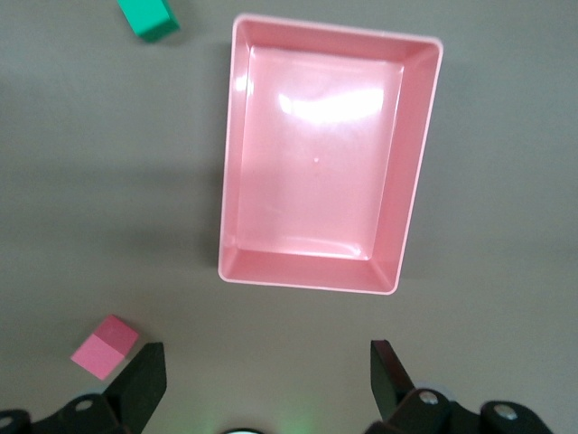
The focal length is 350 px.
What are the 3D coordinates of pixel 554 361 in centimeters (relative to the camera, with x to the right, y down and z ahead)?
(47.3, 25.7, 62.3)

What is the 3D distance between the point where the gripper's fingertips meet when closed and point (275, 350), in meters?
0.47

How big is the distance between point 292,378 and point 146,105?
1.663 feet

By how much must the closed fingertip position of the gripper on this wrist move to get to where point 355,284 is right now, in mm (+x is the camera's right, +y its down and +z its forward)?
(100, 32, 324)

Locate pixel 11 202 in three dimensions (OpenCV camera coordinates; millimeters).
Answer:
(-425, -23, 526)

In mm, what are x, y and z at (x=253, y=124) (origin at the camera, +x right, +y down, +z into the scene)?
(-55, -136, 506)

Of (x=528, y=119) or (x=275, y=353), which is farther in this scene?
(x=275, y=353)

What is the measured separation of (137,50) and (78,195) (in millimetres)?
232

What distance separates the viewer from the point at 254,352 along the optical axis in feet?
1.98

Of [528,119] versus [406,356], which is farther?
[406,356]

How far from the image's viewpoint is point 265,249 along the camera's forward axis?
55.6 cm

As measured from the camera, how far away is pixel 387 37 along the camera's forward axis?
1.321ft

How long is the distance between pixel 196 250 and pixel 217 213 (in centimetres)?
7.0

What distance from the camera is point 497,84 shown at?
1.633 feet

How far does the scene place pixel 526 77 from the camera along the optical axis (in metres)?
0.50

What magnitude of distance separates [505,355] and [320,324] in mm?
340

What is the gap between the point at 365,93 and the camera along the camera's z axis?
0.50m

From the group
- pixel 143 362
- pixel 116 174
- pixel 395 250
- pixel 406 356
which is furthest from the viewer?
pixel 406 356

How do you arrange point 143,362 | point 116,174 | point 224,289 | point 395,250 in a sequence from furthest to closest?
point 224,289, point 116,174, point 395,250, point 143,362

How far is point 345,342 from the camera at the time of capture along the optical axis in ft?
1.98

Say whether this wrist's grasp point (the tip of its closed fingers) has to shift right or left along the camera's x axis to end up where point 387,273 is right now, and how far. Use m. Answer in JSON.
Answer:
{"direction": "right", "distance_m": 0.148}

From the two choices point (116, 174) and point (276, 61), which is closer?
point (276, 61)

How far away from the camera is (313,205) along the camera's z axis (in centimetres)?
53.9

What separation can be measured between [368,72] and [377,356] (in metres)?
0.44

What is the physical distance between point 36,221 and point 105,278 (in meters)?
0.13

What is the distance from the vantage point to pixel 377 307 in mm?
587

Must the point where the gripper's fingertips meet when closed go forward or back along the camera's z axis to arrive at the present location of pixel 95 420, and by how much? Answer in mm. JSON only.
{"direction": "back", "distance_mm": 68}
